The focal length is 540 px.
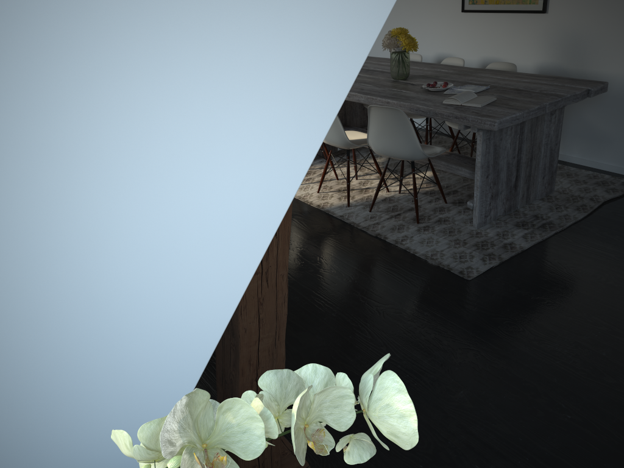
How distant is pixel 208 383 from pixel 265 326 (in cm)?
106

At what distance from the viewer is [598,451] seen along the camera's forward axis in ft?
6.20

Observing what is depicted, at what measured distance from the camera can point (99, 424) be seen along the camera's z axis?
627 millimetres

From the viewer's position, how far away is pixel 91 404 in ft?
2.01

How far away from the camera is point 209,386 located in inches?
92.8

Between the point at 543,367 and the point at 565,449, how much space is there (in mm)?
433

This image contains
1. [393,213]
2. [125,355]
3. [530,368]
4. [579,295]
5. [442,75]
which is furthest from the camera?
[442,75]

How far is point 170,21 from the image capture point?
0.53m

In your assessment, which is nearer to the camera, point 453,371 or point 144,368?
point 144,368

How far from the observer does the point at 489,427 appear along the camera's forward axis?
203 cm

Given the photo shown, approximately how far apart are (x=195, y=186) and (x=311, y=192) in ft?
12.1

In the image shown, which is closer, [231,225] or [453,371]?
[231,225]

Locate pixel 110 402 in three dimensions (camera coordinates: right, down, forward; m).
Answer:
(-0.23, 0.20, 0.63)

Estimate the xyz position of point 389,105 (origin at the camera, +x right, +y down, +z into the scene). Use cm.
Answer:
(50, -84, 353)

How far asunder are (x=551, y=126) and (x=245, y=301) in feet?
9.67

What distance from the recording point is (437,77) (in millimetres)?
4021

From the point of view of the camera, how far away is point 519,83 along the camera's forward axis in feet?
11.9

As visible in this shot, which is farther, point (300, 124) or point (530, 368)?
point (530, 368)

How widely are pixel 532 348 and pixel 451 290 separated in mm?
564

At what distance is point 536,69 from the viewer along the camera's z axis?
4379mm

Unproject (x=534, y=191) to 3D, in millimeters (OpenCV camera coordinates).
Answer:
(1532, -291, 3717)

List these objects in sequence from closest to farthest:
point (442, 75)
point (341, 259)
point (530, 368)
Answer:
point (530, 368)
point (341, 259)
point (442, 75)

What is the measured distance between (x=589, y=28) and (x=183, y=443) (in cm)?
451
